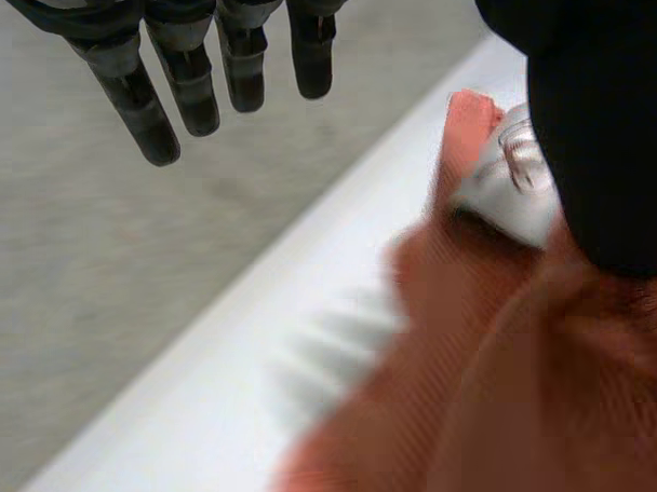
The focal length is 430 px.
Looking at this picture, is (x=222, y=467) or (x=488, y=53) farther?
(x=488, y=53)

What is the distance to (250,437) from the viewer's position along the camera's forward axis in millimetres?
240

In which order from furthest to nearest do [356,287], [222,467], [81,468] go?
[81,468], [356,287], [222,467]

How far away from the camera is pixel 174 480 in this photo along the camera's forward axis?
0.837ft

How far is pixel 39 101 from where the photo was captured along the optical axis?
1.634ft

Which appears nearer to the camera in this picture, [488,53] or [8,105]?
[8,105]

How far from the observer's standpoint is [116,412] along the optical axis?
464 millimetres

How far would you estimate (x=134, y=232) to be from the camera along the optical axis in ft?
1.78

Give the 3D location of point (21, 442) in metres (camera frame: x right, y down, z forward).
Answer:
(-0.360, 0.231, 0.487)

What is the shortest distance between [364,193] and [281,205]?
18.0cm

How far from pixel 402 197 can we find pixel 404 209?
0.106ft

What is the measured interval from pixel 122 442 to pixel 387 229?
0.30 meters

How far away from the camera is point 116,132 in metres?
0.54

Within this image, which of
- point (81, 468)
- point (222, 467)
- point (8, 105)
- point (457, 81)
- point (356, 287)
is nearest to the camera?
point (222, 467)

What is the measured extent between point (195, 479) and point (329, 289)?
0.16 metres

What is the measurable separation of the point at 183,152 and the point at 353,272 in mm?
354

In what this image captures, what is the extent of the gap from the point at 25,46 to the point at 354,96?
0.45 meters

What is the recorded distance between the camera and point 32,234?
19.44 inches

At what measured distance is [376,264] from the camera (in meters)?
0.31

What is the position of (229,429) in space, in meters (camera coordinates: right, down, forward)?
(-0.062, 0.115, 0.262)

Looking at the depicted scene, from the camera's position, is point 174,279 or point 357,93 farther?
point 357,93

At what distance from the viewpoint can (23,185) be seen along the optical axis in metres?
0.49

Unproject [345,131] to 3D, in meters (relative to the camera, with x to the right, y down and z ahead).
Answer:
(0.027, -0.184, 0.681)
